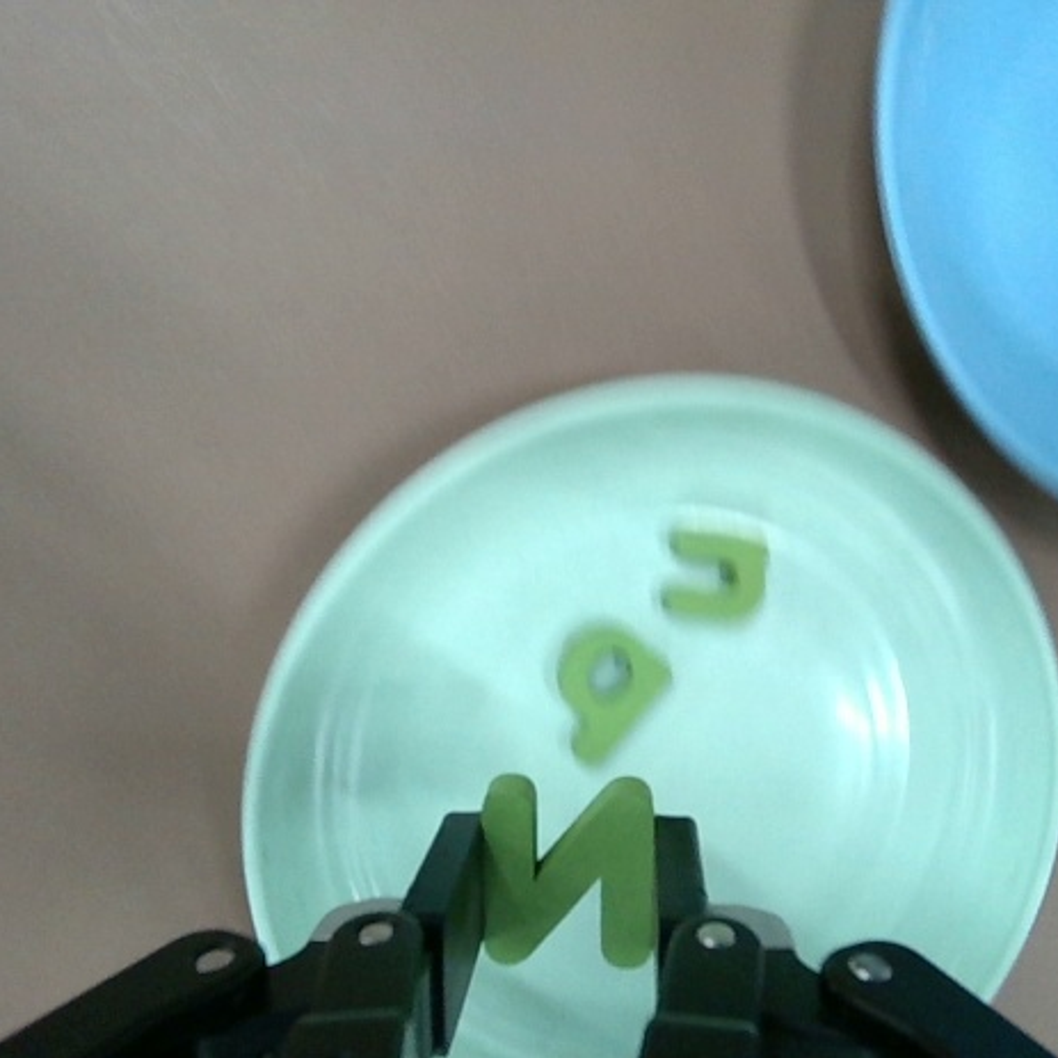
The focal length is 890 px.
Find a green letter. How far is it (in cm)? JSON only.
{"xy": [533, 892], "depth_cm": 14.9}
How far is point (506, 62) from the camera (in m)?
0.203
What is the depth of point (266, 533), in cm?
20.4
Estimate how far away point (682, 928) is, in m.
0.120
